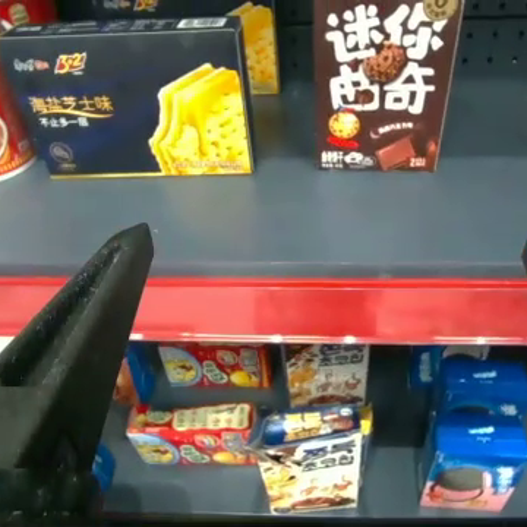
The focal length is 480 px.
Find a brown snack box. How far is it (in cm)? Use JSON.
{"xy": [382, 38], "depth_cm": 29.4}
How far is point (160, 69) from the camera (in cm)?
30.7
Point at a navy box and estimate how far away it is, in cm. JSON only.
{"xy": [132, 97], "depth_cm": 32.0}
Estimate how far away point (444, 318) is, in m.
0.29
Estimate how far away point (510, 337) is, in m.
0.29
